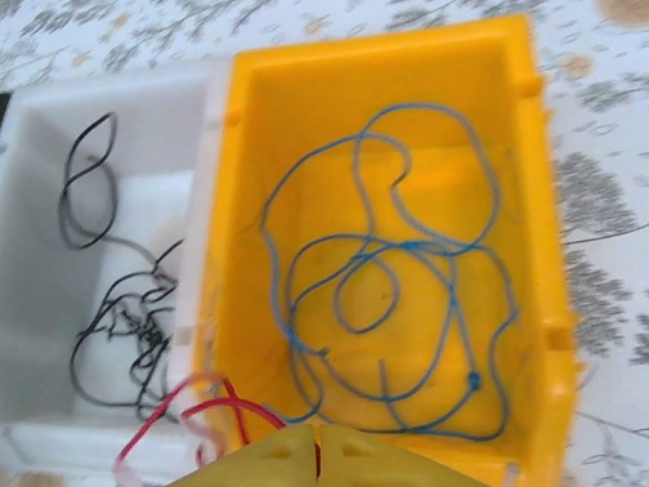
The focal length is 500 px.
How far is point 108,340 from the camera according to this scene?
272 millimetres

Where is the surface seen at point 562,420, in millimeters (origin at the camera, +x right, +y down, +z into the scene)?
(71, 53, 149)

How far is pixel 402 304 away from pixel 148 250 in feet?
0.49

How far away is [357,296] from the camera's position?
0.25 metres

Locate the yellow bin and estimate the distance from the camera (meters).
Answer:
(526, 182), 0.173 meters

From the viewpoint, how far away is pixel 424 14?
30.0cm

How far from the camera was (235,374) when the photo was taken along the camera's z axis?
188mm

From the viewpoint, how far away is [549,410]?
14.9cm

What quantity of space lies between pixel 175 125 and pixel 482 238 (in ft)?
0.53

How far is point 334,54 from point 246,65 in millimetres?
38

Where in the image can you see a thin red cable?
[224, 403]

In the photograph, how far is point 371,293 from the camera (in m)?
0.24

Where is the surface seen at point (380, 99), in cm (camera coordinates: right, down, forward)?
(2.5, -6.4, 22.8)

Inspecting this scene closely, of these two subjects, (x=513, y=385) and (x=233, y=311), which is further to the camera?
(x=513, y=385)

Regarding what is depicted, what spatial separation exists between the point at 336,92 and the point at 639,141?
14.7 cm

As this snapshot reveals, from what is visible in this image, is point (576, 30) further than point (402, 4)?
No

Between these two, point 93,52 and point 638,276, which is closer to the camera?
point 638,276

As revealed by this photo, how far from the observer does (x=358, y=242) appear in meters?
0.26

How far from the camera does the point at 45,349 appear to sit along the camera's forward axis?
24.9 cm
